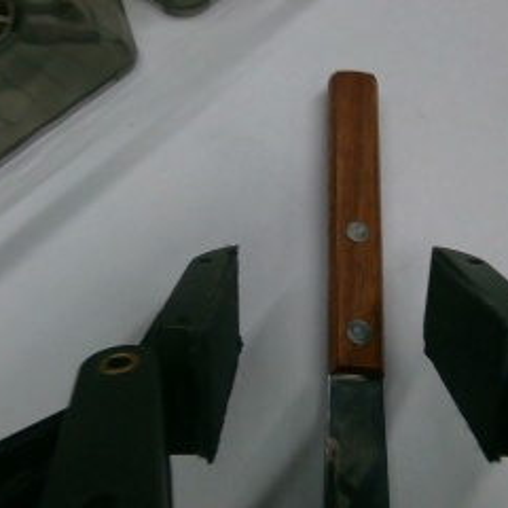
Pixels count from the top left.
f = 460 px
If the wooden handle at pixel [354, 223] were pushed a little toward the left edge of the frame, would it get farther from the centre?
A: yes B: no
B
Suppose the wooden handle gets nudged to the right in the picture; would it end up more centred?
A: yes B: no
B
